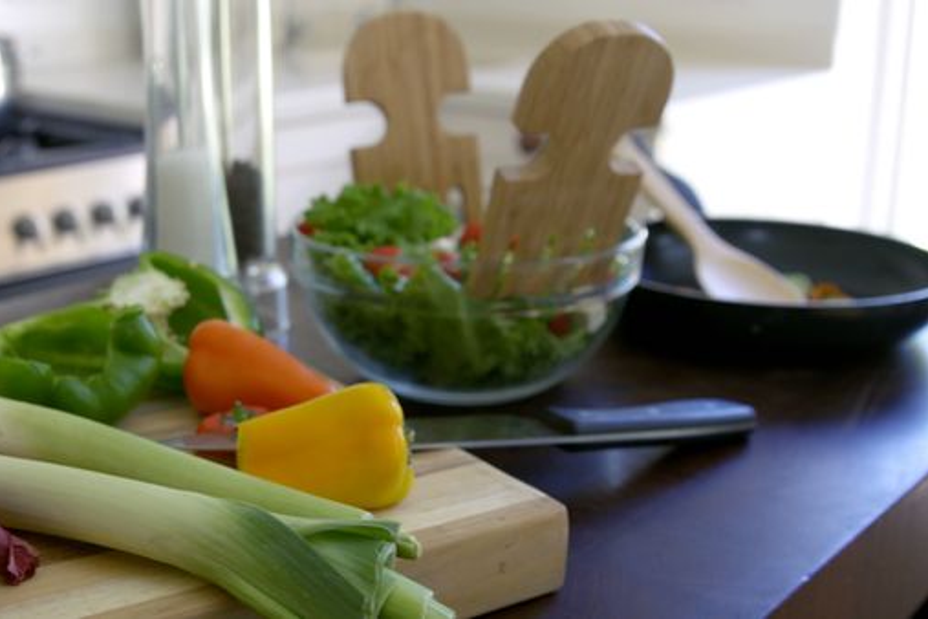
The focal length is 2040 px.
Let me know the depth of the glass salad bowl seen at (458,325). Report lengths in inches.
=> 46.2
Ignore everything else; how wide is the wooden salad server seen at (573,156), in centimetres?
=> 7.8
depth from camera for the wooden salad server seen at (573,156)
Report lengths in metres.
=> 1.172
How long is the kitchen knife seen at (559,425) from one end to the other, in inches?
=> 12.9
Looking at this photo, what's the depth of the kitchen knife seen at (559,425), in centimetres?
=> 113.5
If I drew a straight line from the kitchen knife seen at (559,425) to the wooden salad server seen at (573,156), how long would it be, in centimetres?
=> 15.7
